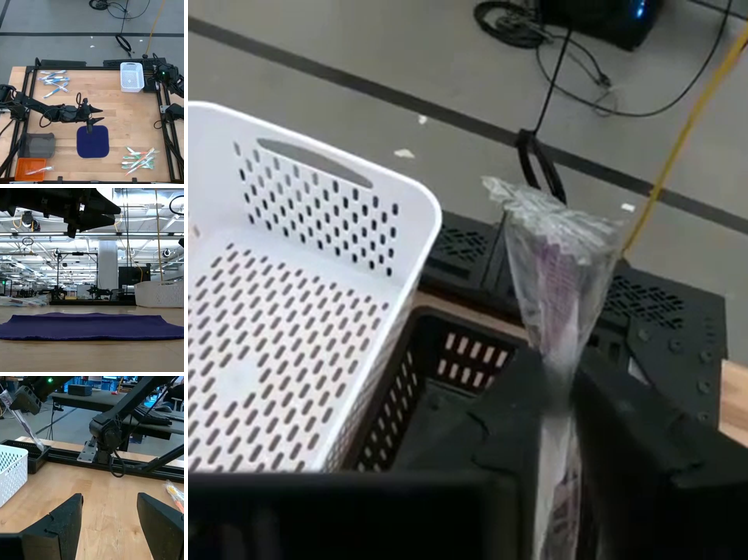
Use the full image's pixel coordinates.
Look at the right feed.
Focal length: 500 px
**Question:** how should u move the fingers to reach the wrapper at (554, 366) (side, height, depth)
In mm, please.
**Answer:** 1 mm left, then 5 mm up, then 8 mm back

